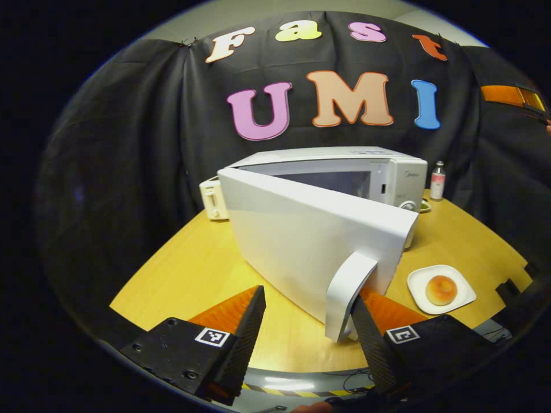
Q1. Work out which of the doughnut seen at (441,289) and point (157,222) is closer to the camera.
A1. doughnut seen at (441,289)

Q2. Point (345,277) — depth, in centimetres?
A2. 11

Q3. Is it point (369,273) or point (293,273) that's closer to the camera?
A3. point (369,273)

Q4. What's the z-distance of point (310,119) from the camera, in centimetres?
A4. 67

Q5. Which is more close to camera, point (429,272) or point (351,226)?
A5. point (351,226)

